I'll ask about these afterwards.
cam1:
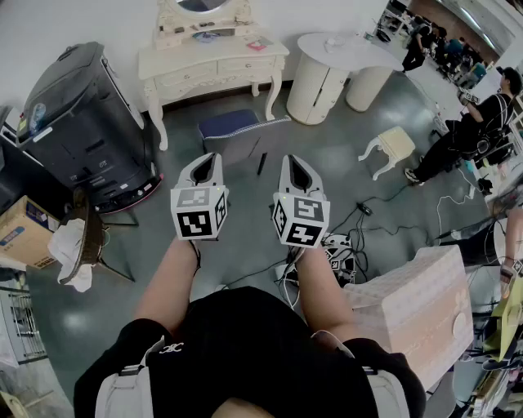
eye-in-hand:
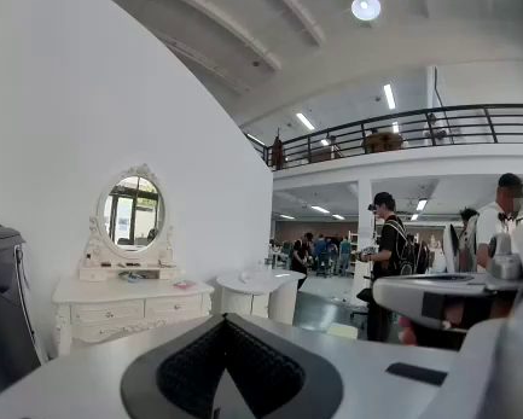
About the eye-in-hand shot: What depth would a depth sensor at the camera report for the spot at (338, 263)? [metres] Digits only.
5.78

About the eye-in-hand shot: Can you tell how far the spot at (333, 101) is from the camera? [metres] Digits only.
5.07

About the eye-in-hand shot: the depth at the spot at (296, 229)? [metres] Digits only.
6.38

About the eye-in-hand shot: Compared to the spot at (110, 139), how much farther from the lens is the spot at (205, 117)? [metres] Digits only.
0.71

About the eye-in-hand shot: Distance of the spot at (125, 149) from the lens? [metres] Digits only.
1.05

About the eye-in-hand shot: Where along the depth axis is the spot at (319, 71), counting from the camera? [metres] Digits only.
4.20

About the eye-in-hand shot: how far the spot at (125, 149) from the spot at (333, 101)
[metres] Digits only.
5.79

